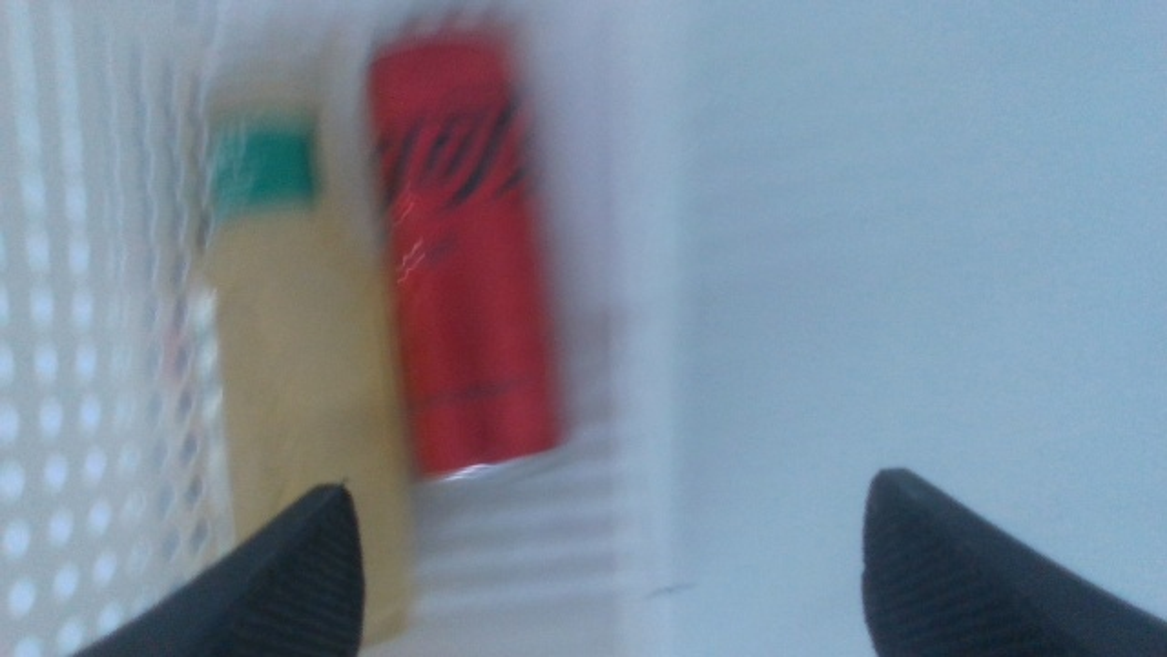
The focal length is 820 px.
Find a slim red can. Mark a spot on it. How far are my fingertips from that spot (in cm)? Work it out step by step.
Where the fingertips would meet: at (618, 531), depth: about 11.9 cm
Slim red can: at (462, 256), depth: about 26.3 cm
Ahead = object depth - fingertip depth = 26.3 - 11.9 = 14.4 cm
Right of the fingertips: about -4.5 cm
Down from the fingertips: about -5.3 cm
Total distance = sqrt(ahead^2 + right^2 + down^2) = sqrt(14.4^2 + (-4.5)^2 + (-5.3)^2) = 16.0 cm
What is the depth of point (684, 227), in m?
0.326
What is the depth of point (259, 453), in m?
0.254
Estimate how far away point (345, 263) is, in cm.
26.6
